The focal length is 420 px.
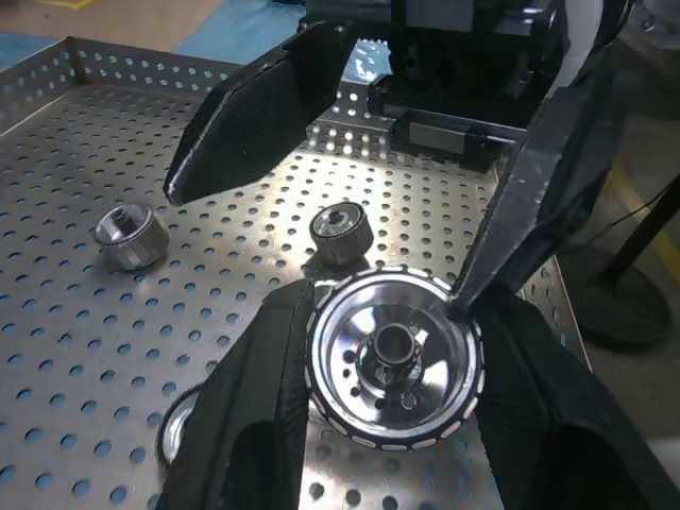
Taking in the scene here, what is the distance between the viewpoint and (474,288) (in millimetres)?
78

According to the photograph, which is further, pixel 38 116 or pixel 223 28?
pixel 223 28

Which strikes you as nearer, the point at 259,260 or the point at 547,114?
the point at 547,114

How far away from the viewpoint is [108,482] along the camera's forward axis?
0.523ft

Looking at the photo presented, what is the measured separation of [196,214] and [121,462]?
0.515 ft

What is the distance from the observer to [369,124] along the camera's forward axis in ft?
1.193

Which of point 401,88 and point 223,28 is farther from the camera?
point 223,28

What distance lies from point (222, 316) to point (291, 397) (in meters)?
0.158

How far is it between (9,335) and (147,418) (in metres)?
0.087

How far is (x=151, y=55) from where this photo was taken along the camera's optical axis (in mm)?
367

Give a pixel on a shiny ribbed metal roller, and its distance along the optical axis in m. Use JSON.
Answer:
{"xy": [393, 356], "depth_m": 0.086}

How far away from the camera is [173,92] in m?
0.382

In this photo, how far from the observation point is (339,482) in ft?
0.553

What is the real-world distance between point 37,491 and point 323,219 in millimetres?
182

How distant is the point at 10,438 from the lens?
0.548 ft

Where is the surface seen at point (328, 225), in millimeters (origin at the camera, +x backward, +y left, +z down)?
(-249, 8, -18)

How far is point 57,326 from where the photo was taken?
0.674ft

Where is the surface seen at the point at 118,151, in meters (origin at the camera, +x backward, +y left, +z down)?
(-0.317, 0.172, -0.080)
